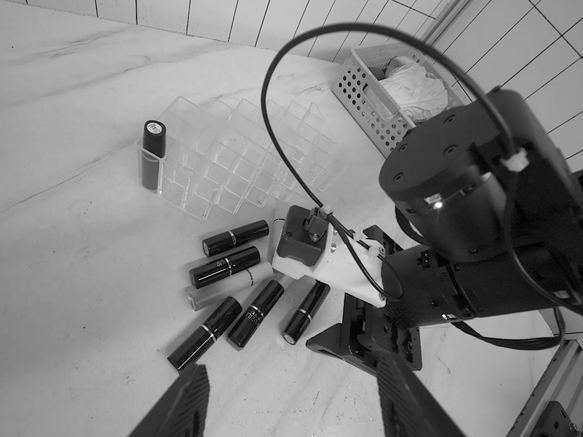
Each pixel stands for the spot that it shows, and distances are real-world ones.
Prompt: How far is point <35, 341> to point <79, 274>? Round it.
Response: approximately 5 cm

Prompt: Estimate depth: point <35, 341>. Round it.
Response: approximately 19 cm

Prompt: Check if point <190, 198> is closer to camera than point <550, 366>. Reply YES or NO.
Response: YES

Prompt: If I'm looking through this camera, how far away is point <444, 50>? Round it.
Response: approximately 70 cm

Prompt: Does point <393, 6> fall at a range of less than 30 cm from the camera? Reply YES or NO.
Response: NO

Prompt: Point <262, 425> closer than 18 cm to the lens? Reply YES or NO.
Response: NO

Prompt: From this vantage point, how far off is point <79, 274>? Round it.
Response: approximately 22 cm

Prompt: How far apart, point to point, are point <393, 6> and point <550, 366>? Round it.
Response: approximately 74 cm

